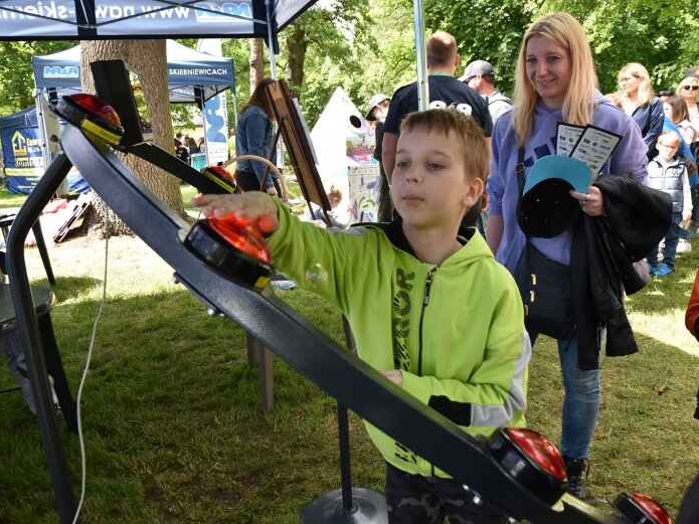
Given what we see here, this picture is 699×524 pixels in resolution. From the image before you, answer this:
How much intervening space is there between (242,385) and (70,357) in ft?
4.84

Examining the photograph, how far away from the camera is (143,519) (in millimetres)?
2380

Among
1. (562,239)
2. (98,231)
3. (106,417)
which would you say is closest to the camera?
(562,239)

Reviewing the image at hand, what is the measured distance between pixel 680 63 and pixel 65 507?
78.0 ft

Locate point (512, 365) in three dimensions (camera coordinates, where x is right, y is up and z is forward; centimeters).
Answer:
(39, -25, 132)

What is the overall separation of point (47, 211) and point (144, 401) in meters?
6.61

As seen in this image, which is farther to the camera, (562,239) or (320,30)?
(320,30)

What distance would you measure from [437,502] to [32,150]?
60.5 ft

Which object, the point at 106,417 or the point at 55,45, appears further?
the point at 55,45

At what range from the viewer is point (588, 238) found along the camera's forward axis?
6.76 ft

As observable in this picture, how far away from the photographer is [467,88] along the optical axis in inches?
156

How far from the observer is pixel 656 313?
4.67 m

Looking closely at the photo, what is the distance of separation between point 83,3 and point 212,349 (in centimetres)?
370

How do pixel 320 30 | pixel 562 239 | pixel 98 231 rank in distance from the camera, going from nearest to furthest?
pixel 562 239
pixel 98 231
pixel 320 30

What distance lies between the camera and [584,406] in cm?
226

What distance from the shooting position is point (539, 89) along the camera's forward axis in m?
2.17

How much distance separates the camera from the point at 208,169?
4.41 ft

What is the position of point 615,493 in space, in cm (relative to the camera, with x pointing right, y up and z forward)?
(118, -103, 244)

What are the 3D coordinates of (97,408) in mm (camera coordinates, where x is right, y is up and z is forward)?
(-1480, -861, 3278)

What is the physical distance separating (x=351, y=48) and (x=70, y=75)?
541 inches

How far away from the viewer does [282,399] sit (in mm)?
3377

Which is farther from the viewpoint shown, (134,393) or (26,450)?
(134,393)

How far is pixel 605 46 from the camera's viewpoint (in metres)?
18.7
